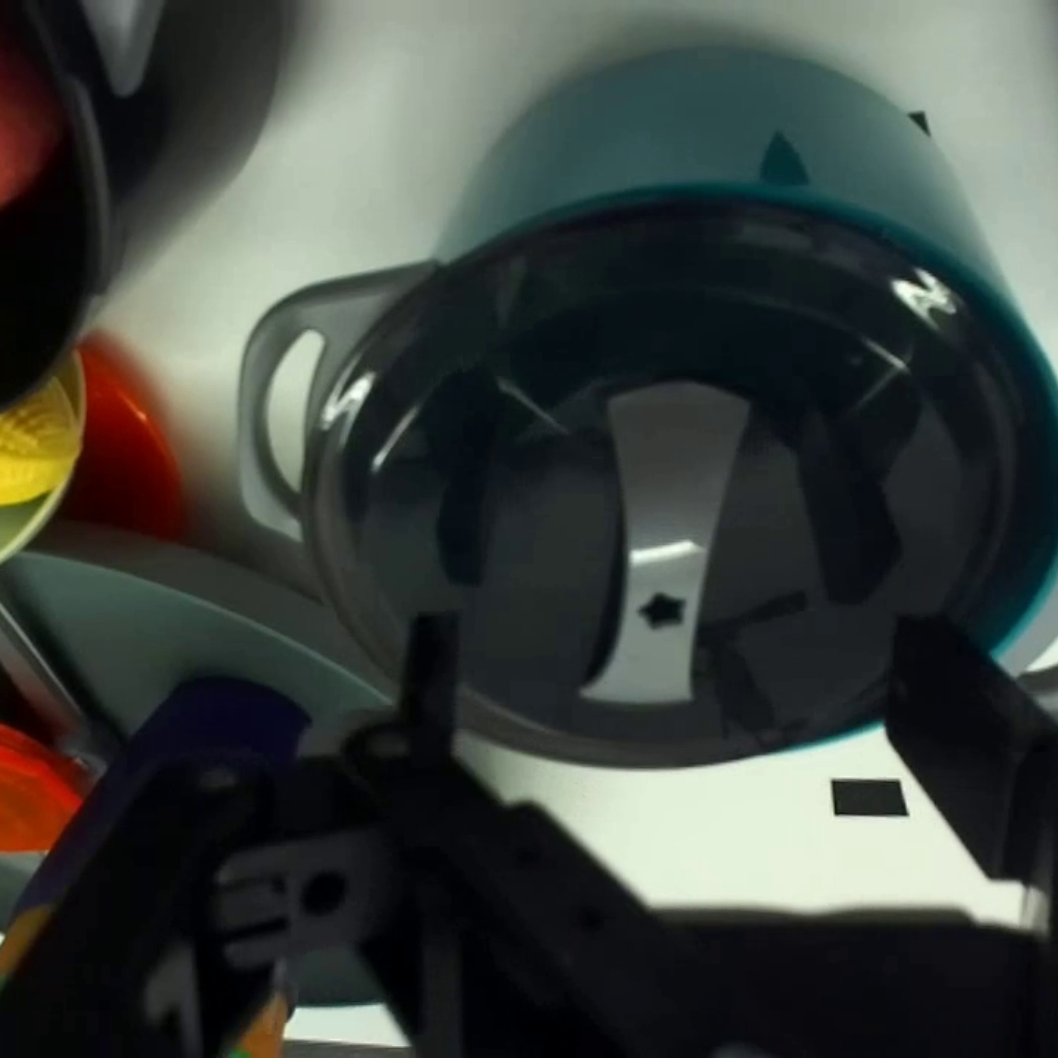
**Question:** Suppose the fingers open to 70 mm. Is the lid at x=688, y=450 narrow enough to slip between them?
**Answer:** No

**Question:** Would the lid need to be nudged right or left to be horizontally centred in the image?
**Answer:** Left

